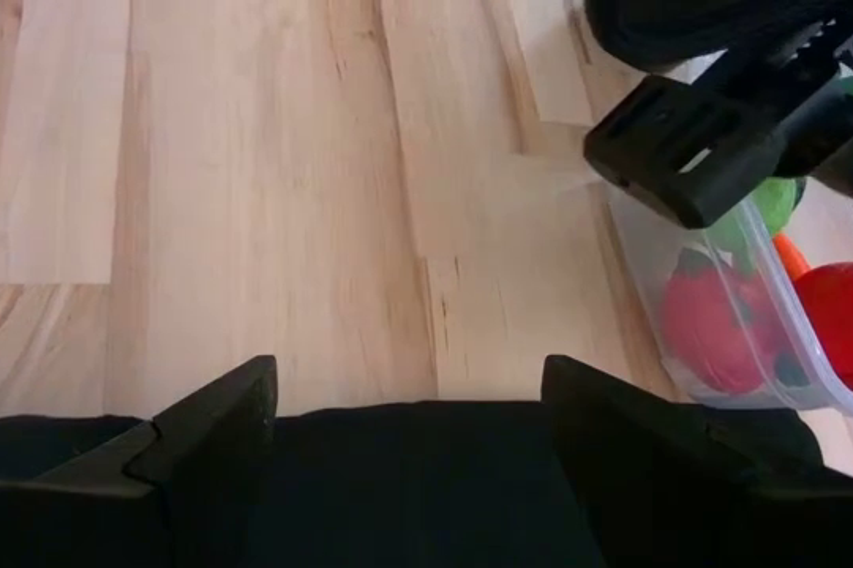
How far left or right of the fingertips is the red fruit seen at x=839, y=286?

18.8cm right

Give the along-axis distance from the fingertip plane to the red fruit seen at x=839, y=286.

10.7cm

